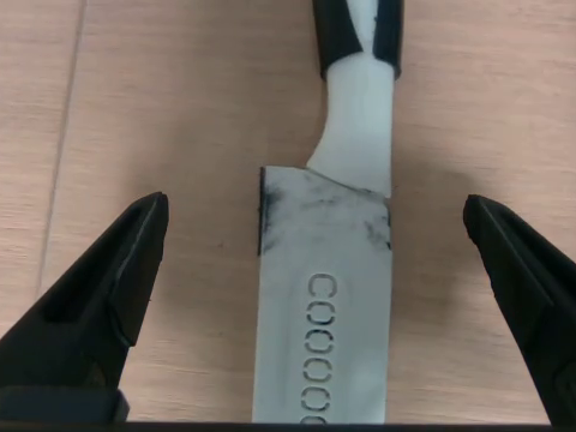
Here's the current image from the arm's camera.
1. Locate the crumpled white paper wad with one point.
I don't see the crumpled white paper wad anywhere in the frame.
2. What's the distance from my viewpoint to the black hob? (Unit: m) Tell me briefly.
There isn't a black hob in this view.
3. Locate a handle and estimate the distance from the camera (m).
(354, 35), 0.139 metres
